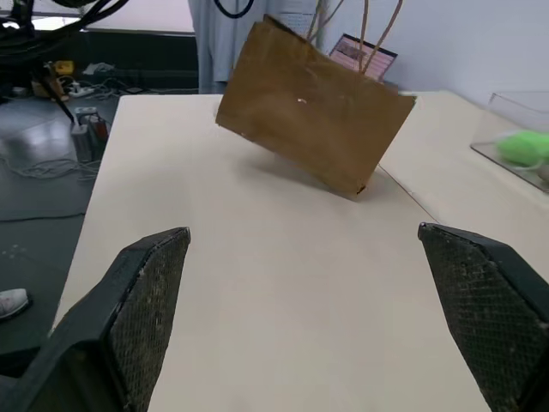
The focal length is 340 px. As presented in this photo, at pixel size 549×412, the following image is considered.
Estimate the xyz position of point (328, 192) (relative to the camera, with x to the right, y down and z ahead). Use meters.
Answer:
(0.072, -0.016, 0.414)

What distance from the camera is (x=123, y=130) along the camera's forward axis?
52.7cm

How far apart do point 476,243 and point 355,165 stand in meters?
0.33

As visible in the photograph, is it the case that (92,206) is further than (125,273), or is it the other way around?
(92,206)

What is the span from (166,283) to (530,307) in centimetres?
7.6

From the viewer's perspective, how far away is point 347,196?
0.41 m

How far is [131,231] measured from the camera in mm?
337

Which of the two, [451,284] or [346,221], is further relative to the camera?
[346,221]

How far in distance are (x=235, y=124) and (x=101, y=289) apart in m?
0.35

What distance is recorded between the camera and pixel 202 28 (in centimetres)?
131.8

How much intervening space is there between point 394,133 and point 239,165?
0.20 meters

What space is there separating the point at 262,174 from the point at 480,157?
1.189 feet

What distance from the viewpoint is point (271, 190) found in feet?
1.34

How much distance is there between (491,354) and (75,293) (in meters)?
0.29

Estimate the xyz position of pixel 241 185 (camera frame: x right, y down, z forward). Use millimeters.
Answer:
(-33, -24, 413)

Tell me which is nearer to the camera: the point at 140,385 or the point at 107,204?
the point at 140,385

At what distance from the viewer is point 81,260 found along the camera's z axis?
30.4cm

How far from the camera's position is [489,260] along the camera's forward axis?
0.234 feet

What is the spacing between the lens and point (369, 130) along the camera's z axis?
0.38 m

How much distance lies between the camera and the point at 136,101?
0.63 m

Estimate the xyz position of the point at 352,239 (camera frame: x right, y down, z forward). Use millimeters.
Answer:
(85, 35, 347)
